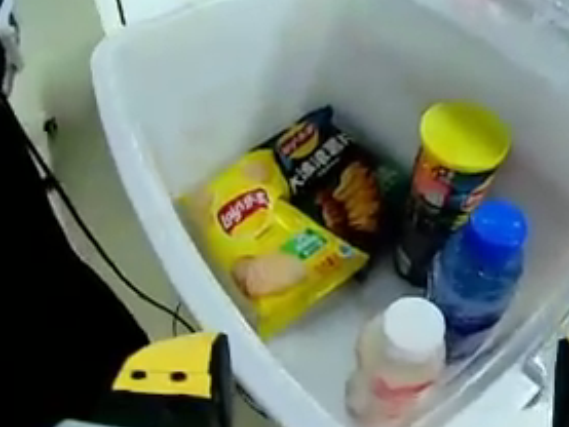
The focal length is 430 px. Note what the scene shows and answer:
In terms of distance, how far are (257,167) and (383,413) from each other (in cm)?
29.7

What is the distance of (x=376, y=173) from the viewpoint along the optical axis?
1.536 ft

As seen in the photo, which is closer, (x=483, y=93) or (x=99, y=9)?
(x=483, y=93)

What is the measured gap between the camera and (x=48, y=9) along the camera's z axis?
2.446 m

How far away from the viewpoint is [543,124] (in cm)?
30.5

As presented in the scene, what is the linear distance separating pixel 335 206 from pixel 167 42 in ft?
0.797

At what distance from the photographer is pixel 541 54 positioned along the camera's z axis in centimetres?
44.0

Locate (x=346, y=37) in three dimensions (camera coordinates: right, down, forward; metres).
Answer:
(0.067, -0.202, 0.467)

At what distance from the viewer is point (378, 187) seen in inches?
18.07

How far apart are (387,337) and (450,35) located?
28.2 centimetres

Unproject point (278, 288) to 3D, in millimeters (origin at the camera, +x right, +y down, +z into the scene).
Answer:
(-8, 71, 409)

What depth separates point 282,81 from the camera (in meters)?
0.497

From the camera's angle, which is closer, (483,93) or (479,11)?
(483,93)

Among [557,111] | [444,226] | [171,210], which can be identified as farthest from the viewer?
[444,226]

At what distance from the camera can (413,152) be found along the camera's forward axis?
18.18 inches

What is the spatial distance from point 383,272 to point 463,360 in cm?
13.3

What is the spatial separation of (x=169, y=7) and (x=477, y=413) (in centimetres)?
91.1

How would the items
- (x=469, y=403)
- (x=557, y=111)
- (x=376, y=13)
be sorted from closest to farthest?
(x=469, y=403)
(x=557, y=111)
(x=376, y=13)

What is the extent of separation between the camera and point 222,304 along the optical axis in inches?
8.20

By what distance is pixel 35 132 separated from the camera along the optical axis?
171.8cm

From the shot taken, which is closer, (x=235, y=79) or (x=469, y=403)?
(x=469, y=403)

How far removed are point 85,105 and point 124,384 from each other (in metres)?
2.006

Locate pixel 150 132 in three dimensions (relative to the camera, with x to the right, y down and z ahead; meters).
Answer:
(-0.142, -0.078, 0.434)
